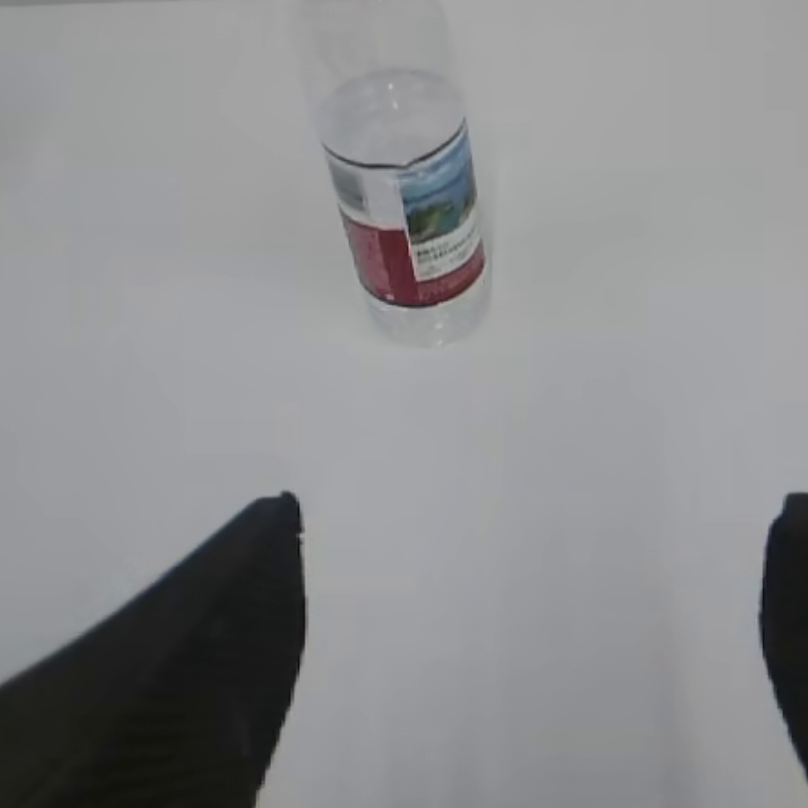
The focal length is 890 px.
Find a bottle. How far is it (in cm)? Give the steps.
Pixel: (389, 113)
Endpoints: (324, 151), (466, 122)
Apparent span = sqrt((466 - 324)^2 + (151 - 122)^2) = 145 px
Real span ≈ 5.6 cm
Distance from the camera = focal length * real span / apparent span = 890 * 5.6 / 145 = 34.4 cm
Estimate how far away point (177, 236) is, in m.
0.475
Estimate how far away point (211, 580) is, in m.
0.093
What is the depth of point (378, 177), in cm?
34.2
